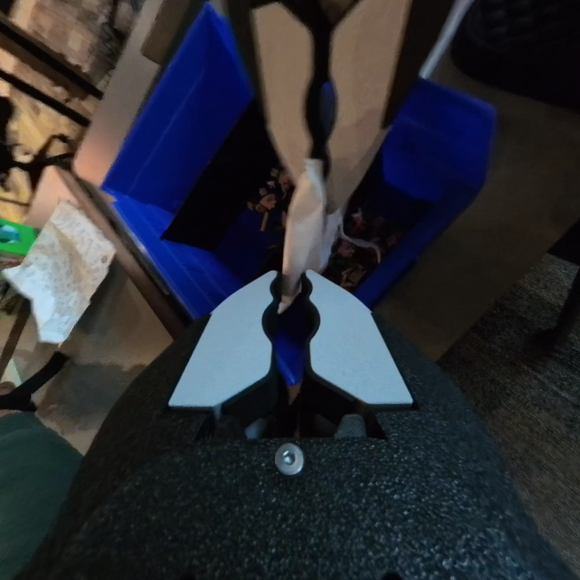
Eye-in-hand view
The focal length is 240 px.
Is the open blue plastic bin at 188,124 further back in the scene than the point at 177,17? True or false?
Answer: false
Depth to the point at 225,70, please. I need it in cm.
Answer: 27.1 centimeters
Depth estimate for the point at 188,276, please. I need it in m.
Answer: 0.229 meters
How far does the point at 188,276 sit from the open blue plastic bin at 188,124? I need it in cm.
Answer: 18.8 centimeters
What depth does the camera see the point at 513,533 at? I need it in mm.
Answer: 43 millimeters
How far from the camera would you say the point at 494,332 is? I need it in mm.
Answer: 724 millimeters
